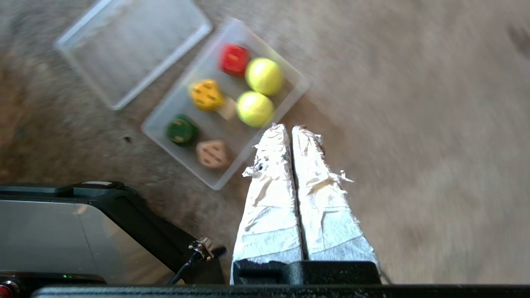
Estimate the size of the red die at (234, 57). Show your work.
True size ≈ 5.6 cm
Endpoints: (229, 74), (238, 46)
Size in the image = √((238 - 229)² + (74 - 46)²) = 29 px
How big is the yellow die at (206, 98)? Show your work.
True size ≈ 6.0 cm
Endpoints: (199, 81), (212, 110)
Size in the image = √((212 - 199)² + (110 - 81)²) = 32 px
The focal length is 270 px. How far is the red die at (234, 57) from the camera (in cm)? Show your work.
Depth = focal length · true size / size in the image = 270 · 5.6 / 29 = 52.1 cm
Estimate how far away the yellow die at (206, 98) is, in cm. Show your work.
Depth = focal length · true size / size in the image = 270 · 6.0 / 32 = 50.6 cm
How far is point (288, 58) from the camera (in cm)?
56.7
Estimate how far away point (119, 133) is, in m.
0.583
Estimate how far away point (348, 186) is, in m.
0.581
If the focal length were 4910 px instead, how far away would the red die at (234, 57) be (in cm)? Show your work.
Depth = focal length · true size / size in the image = 4910 · 5.6 / 29 = 948.1 cm
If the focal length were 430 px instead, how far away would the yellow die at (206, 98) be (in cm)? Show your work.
Depth = focal length · true size / size in the image = 430 · 6.0 / 32 = 80.6 cm
